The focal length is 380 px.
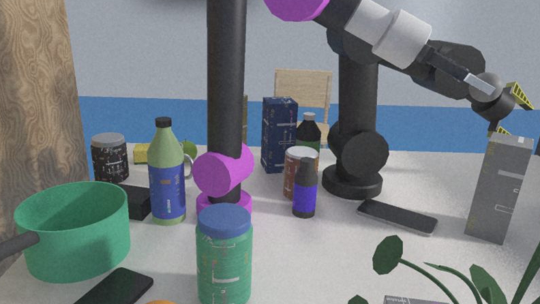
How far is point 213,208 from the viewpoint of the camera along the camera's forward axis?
1.778 feet

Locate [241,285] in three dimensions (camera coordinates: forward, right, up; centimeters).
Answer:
(53.2, -4.1, -18.6)

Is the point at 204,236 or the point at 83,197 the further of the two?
the point at 83,197

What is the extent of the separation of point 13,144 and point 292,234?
25.06 inches

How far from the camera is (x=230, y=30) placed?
2.078 feet

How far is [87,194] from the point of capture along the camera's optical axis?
0.704 m

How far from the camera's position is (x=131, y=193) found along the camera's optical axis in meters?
0.778

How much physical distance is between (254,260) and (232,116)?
0.841ft

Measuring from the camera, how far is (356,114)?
0.832 m

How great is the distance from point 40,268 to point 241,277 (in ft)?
1.032

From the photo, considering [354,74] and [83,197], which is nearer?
[83,197]

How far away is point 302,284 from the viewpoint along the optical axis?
1.990 feet

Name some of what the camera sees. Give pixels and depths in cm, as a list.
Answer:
- ball [490,81]: 50.9 cm
- phone [398,217]: 79.9 cm
- bottle [166,176]: 70.4 cm

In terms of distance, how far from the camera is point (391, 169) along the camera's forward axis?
105.5cm

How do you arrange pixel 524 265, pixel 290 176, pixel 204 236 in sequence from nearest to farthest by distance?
pixel 204 236 → pixel 524 265 → pixel 290 176

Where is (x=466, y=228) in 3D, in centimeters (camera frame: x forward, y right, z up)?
(76.2, 38.5, -14.9)

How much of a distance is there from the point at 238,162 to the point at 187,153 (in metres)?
0.320

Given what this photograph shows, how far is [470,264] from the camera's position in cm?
67.8
